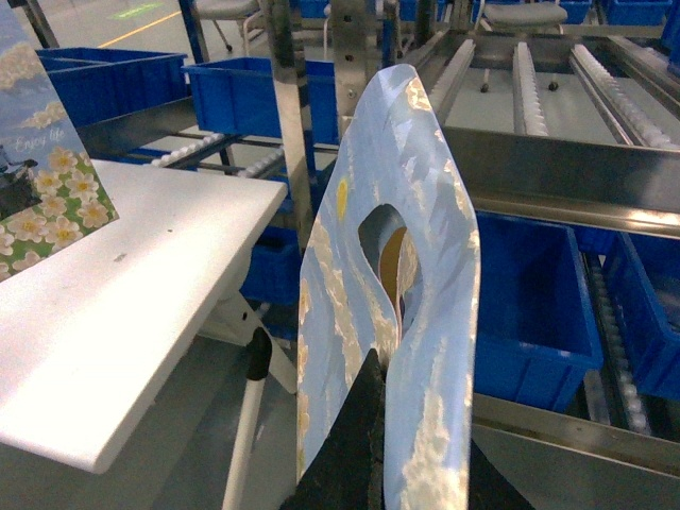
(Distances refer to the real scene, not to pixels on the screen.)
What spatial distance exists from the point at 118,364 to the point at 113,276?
156 millimetres

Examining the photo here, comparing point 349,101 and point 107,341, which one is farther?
point 349,101

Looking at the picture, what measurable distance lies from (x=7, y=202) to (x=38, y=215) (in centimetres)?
1.8

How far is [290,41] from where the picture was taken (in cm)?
57.4

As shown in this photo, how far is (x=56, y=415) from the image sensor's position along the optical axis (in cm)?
41.4

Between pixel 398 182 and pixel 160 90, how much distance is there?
1.542 m

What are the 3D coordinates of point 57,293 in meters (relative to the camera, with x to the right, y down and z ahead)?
(-0.374, 0.043, 0.543)

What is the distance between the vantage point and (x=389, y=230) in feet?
0.325

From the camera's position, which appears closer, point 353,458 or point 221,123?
point 353,458

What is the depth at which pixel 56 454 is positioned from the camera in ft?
1.273

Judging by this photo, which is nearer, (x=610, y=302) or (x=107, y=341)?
(x=107, y=341)

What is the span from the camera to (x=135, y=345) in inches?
18.69

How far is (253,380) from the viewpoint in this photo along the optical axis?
836mm

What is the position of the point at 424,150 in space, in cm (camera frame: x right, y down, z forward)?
(1.4, -2.1, 7.9)

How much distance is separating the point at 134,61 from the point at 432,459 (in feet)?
4.864

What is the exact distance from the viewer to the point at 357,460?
65mm

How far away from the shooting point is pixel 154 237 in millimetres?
625

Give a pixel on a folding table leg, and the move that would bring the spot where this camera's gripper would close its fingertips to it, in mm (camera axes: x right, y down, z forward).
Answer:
[250,426], offset (-204, 309, 743)
